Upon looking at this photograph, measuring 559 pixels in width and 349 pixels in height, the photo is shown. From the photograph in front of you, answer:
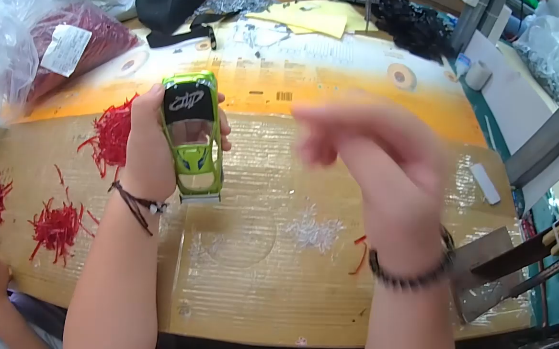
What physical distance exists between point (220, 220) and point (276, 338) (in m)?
0.155

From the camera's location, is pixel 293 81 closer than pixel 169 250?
No

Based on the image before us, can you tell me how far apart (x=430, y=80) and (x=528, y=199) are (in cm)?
30.2

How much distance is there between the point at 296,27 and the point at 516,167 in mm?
504

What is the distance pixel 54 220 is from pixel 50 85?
0.948 ft

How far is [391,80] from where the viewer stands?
51.3 centimetres

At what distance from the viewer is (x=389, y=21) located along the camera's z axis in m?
0.603

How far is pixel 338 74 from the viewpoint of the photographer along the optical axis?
502mm

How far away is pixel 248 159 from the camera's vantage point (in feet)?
1.301

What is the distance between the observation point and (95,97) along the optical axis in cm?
45.9

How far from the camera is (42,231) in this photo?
31.5 cm

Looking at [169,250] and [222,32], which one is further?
[222,32]

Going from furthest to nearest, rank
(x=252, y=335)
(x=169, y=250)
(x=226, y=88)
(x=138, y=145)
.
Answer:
(x=226, y=88) → (x=169, y=250) → (x=252, y=335) → (x=138, y=145)

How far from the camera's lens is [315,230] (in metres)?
0.347

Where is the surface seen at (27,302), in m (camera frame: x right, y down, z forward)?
(-0.594, 0.276, 0.451)

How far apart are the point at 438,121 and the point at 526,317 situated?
1.209 feet

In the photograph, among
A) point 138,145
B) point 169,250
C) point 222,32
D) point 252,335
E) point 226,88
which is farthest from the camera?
point 222,32

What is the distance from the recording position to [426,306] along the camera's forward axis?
19.5 centimetres

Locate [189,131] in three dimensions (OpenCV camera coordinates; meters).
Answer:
(-0.094, -0.047, 0.303)

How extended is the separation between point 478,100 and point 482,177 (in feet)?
0.772

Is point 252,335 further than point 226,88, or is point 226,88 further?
point 226,88

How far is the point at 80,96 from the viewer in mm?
461

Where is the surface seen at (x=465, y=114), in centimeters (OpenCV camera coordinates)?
(36.8, -13.1, 49.4)
